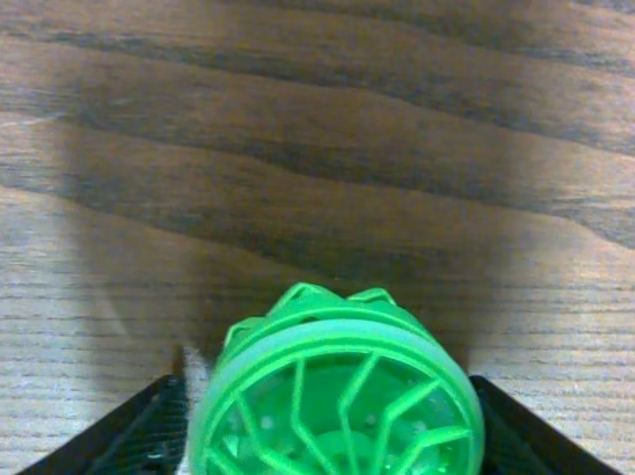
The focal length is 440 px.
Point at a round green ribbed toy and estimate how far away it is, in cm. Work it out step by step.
Location: (337, 406)
Opposite edges: (210, 385), (470, 385)
Size in pixels = 470 - 210 = 260 px
Physical size ≈ 4.4 cm
Depth = focal length * physical size / size in pixels = 440 * 4.4 / 260 = 7.4 cm
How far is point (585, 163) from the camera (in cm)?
8.8
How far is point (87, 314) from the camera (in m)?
0.091
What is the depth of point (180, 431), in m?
0.094
